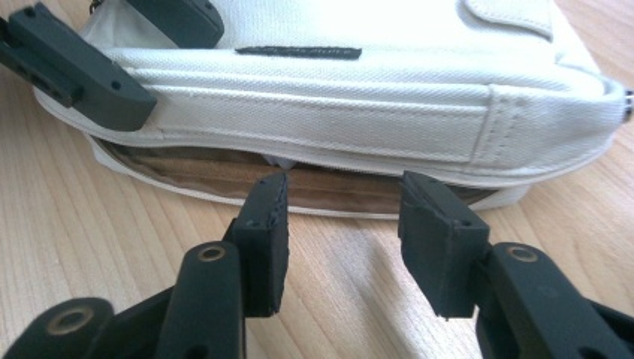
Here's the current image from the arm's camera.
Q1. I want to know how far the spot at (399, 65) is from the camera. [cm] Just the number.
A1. 9.4

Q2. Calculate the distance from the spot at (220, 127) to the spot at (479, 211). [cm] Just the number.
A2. 11.0

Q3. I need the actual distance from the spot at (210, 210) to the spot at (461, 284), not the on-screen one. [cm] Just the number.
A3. 10.6

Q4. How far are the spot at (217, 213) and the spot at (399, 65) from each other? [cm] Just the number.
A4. 9.5

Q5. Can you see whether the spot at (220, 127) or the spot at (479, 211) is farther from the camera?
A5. spot at (479, 211)

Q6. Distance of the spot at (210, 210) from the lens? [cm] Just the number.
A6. 14.3

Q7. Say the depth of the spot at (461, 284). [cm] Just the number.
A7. 7.3

